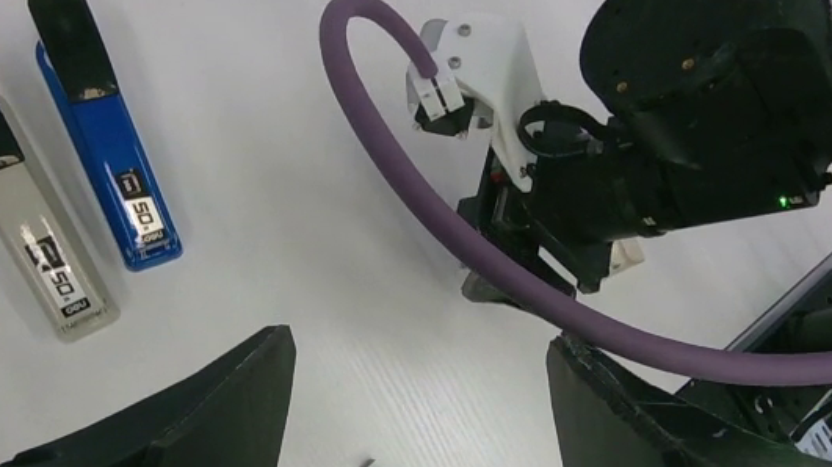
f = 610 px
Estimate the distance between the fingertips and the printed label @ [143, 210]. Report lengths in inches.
9.0 inches
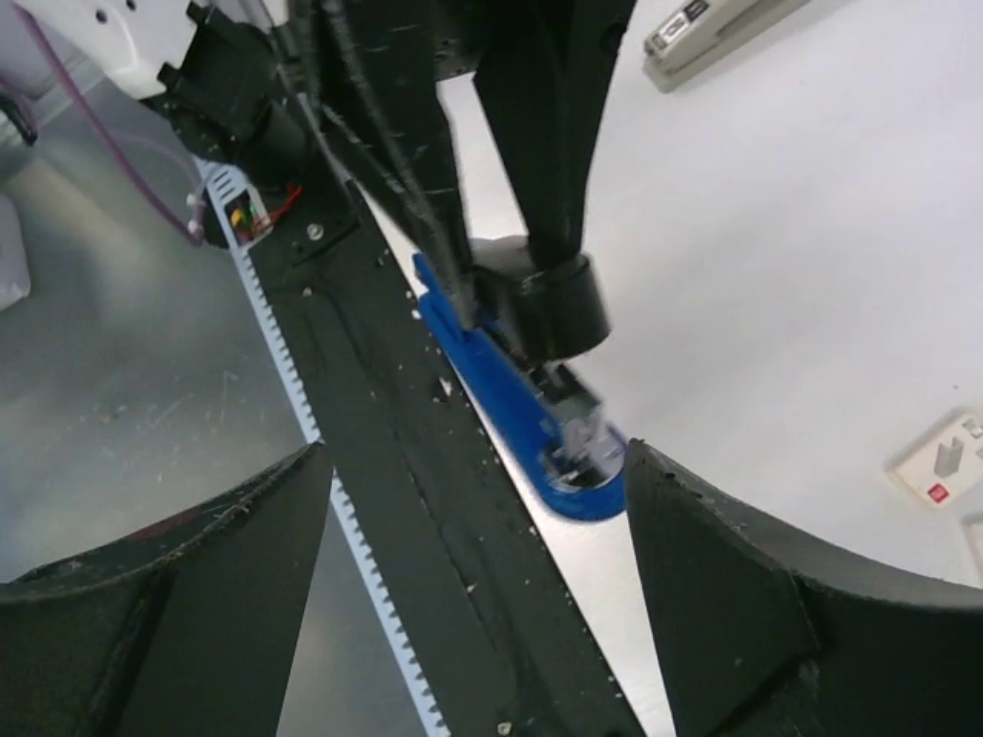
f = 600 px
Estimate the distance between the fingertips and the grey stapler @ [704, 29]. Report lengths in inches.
15.5 inches
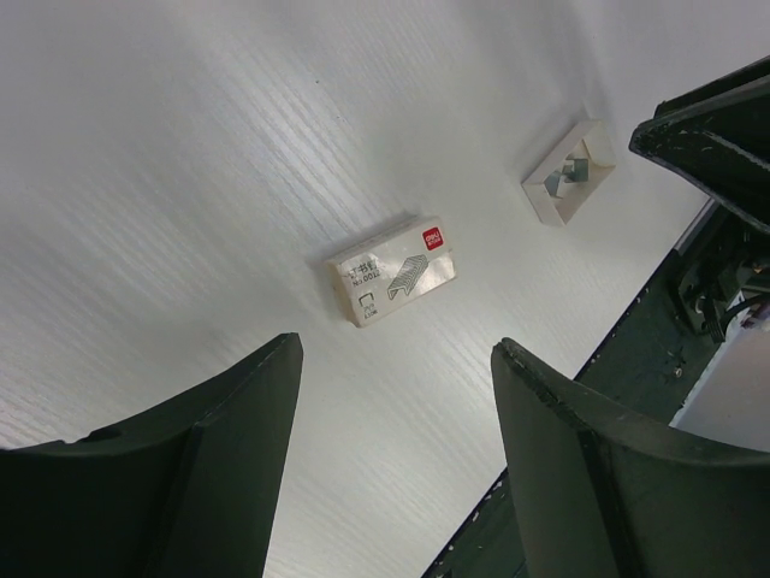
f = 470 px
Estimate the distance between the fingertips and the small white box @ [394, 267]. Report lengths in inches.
2.2 inches
